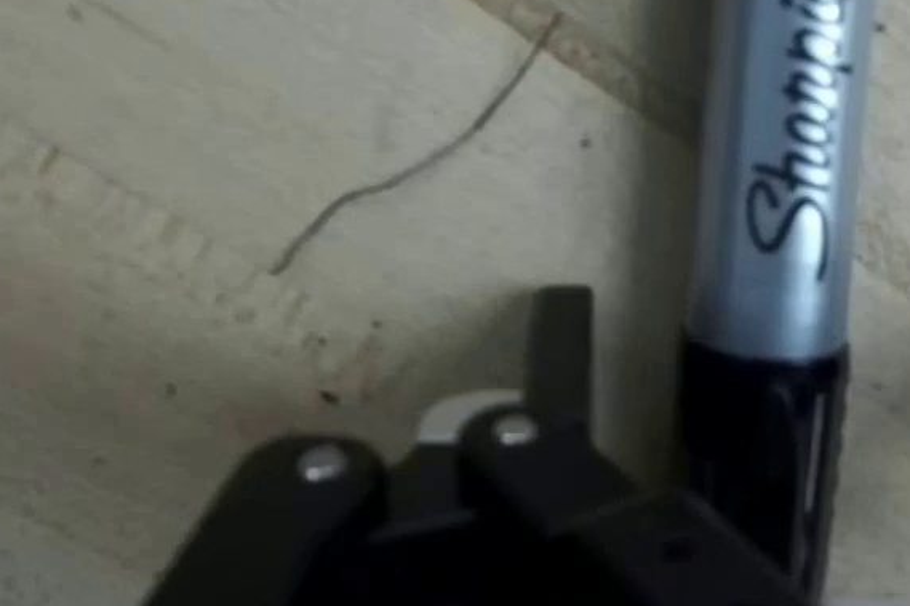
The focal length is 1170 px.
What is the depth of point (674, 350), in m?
0.167
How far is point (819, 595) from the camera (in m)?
0.160
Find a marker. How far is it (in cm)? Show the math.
Location: (786, 32)
Edges: (706, 109), (861, 122)
Size in the image = √((861 - 706)² + (122 - 109)²) = 156 px
Real size ≈ 1.9 cm
Depth = focal length × real size / size in the image = 1170 × 1.9 / 156 = 14.2 cm
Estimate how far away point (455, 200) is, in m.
0.160
